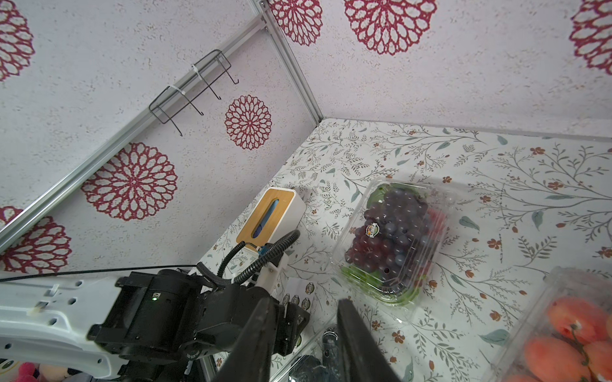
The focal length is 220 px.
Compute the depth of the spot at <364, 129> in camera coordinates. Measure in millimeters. 687 mm.
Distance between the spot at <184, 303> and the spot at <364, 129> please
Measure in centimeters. 62.3 cm.
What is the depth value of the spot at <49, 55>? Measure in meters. 0.455 m.
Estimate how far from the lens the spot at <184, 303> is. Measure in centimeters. 23.9 cm.
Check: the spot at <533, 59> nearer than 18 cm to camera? Nope.
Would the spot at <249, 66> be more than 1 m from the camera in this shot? Nope.
